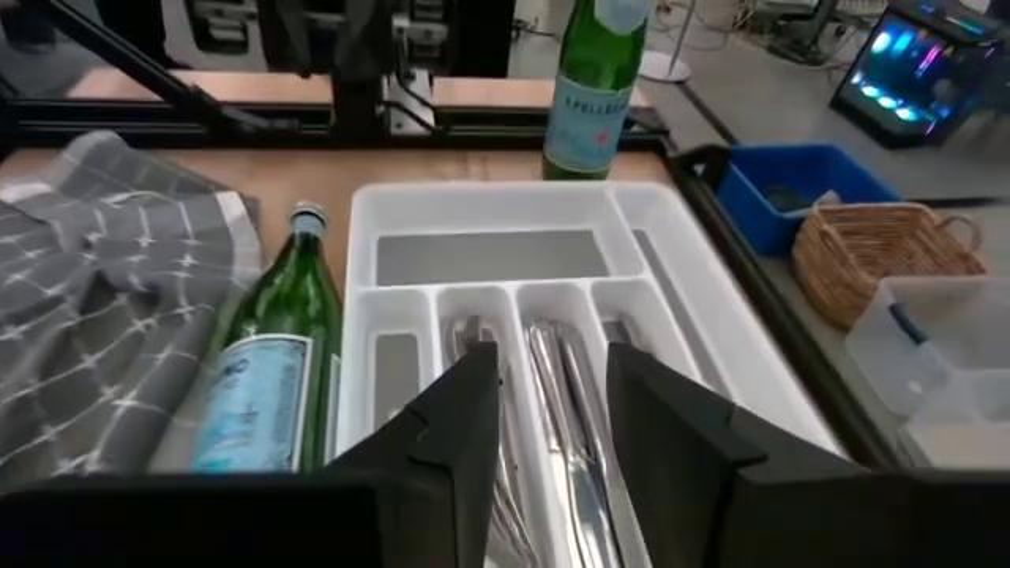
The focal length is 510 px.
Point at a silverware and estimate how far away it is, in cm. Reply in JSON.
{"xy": [573, 417], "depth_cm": 35.6}
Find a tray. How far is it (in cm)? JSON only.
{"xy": [576, 253], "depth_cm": 49.3}
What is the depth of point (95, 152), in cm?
49.6
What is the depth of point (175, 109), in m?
0.540
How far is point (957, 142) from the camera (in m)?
2.748
